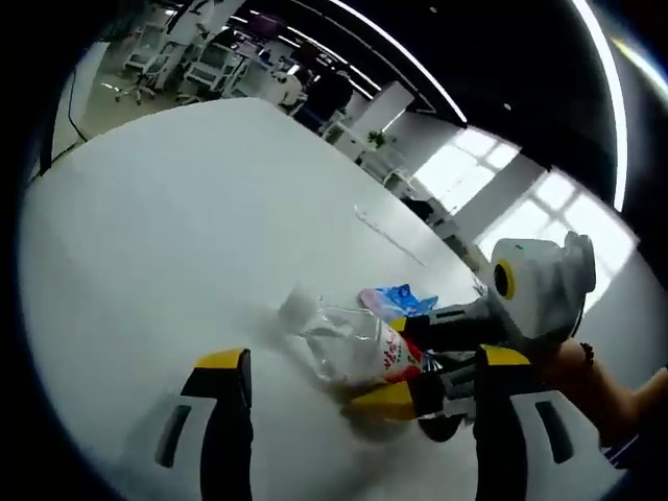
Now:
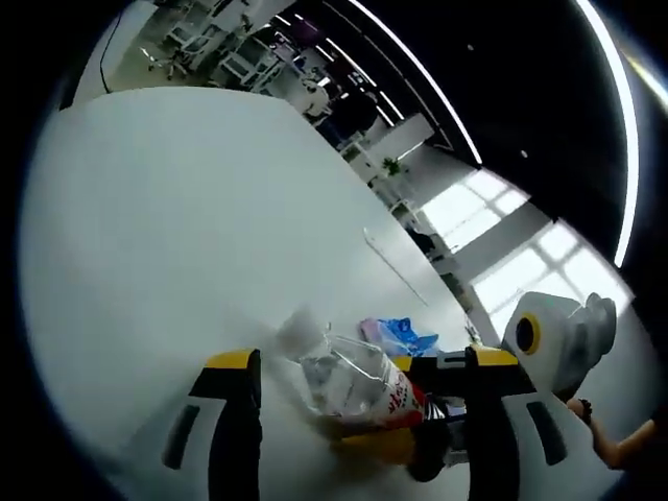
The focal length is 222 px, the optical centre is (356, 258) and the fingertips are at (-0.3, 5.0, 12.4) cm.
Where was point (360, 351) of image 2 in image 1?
[355, 317]
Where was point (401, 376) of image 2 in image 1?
[393, 334]
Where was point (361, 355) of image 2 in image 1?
[356, 321]
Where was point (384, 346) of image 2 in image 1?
[382, 311]
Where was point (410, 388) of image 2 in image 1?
[405, 345]
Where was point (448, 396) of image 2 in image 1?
[445, 351]
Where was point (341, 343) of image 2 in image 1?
[337, 313]
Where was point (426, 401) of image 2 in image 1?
[424, 358]
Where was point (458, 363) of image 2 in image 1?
[449, 318]
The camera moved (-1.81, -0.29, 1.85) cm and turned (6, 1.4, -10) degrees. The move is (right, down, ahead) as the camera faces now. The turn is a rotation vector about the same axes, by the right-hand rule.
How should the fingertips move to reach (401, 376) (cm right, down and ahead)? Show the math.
Same point in image 1: (393, 334)
Lens distortion: too large to triangulate
Depth by eye ≈ 13.4 cm
Right of the camera ≈ 3.0 cm
Down from the camera ≈ 8.1 cm
From the fingertips = (right, down, depth) − fingertips = (3.0, 8.1, 13.4) − (-0.3, 5.0, 12.4) = (3.3, 3.1, 1.0) cm
Between the fingers? no
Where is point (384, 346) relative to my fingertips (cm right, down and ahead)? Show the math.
Same point in image 1: (382, 311)
Lens distortion: small
Corrected for the turn = (382, 311) rotated by (-6, -1.4, 10) degrees = (365, 339)
Disparity in x = 365 − 384 = -19 px
Pixels from centre = 365 − 356 = 9 px
Depth = (focal length × move right − pixels from centre × move ahead) / disparity = (222 × (-1.81) − 9 × 1.85) / (-19) = (-401.82 − 16.65) / (-19) = -418.47 / (-19) = 22.0 cm
Right of the camera ≈ 2.9 cm
Down from the camera ≈ 9.3 cm
From the fingertips = (right, down, depth) − fingertips = (2.9, 9.3, 22.0) − (-0.3, 5.0, 12.4) = (3.2, 4.3, 9.6) cm
Between the fingers? no
